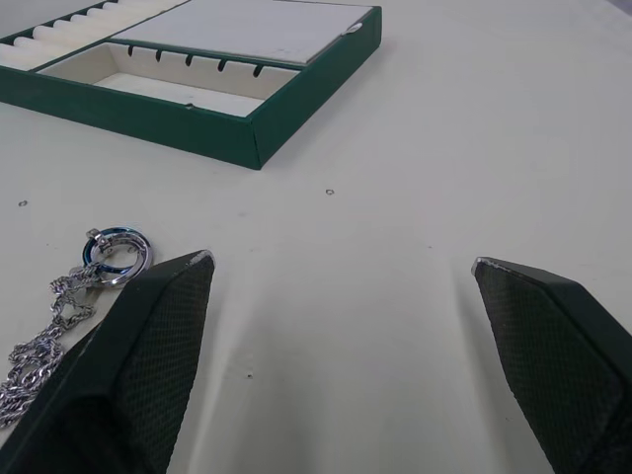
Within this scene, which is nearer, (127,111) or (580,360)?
(580,360)

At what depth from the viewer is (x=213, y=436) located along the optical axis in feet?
0.312

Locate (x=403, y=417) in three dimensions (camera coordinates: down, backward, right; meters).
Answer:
(0.045, -0.095, 0.022)

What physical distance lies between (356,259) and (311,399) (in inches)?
1.95

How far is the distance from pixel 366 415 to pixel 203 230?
89mm

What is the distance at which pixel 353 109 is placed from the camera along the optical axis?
0.209 meters

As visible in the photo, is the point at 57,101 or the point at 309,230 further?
the point at 57,101

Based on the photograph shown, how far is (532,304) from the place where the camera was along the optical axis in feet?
0.252

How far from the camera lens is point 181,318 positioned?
0.079 metres

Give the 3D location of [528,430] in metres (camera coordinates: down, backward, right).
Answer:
(0.045, -0.089, 0.051)

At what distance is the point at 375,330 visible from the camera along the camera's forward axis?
112 mm

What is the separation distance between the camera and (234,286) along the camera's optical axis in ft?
0.415

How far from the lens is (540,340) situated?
2.91 inches

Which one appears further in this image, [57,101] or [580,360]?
[57,101]

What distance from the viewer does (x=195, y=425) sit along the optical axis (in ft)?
0.320

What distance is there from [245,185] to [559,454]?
0.138 meters

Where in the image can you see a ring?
(118, 248)
